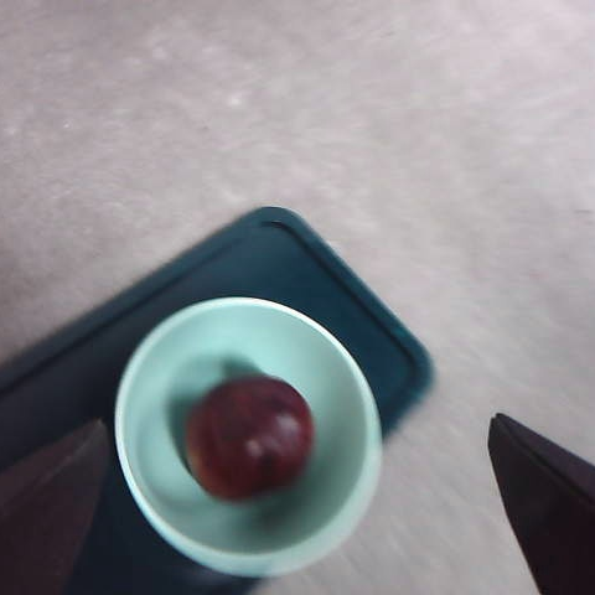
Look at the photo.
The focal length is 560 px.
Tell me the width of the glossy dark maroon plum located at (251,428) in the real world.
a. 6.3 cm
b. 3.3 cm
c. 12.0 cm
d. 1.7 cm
a

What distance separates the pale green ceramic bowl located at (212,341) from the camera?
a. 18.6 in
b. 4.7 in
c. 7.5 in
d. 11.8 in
d

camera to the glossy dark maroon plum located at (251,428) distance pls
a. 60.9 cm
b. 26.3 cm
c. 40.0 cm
b

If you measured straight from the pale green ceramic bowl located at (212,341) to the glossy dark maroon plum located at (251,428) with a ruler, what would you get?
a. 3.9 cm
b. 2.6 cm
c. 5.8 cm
c

